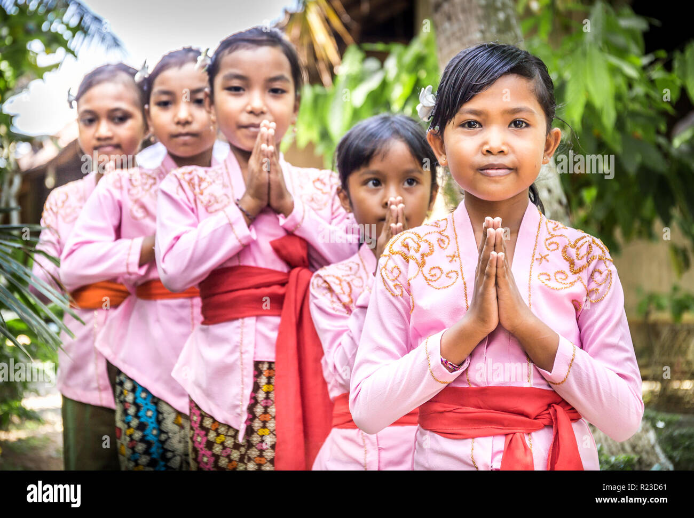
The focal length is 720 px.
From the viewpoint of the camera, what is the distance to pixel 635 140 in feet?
11.3

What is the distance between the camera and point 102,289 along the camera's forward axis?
241cm

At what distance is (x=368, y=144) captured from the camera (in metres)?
2.05

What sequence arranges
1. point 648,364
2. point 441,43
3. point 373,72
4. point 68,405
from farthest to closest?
1. point 648,364
2. point 373,72
3. point 441,43
4. point 68,405

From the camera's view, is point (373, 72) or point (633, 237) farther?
point (633, 237)

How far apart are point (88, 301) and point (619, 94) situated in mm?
2738

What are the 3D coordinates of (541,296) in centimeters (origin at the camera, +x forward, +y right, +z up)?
(159, 43, -8)

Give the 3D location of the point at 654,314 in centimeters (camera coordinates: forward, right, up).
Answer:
(545, 233, -42)

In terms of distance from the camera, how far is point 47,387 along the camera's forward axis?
4.24m

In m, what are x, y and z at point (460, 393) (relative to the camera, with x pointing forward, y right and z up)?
(1.58, 0.25, -0.30)

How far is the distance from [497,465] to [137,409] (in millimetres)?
1254

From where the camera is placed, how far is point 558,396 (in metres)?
1.57

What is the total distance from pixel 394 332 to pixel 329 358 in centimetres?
42

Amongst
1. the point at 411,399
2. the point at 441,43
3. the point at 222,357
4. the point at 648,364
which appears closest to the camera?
the point at 411,399

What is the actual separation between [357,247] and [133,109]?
91cm

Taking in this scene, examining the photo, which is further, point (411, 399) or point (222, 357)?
point (222, 357)

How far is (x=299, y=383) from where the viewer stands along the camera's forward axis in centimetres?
207

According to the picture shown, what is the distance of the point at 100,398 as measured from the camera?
8.05ft

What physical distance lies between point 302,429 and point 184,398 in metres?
0.45

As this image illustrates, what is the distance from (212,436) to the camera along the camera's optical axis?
211cm

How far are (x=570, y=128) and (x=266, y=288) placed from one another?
949mm

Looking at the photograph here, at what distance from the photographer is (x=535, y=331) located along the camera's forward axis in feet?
4.84

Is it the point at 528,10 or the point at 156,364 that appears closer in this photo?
the point at 156,364
